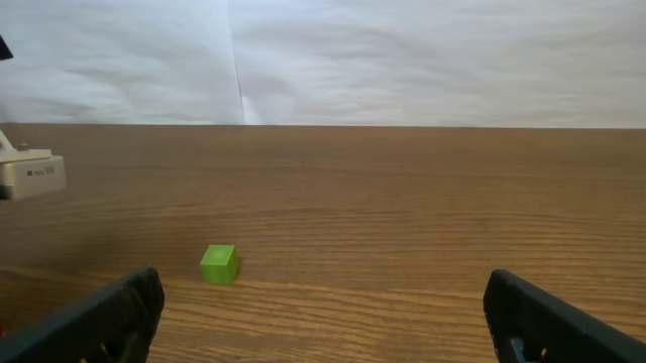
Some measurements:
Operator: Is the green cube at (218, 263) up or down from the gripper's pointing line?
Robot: down
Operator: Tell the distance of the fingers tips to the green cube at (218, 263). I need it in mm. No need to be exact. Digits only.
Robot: 236
